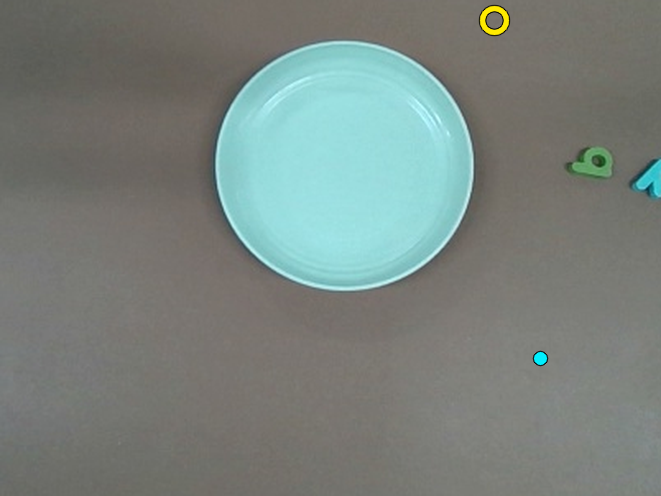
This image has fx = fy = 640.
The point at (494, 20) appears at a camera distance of 0.532 m.
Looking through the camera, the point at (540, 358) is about 0.498 m away.
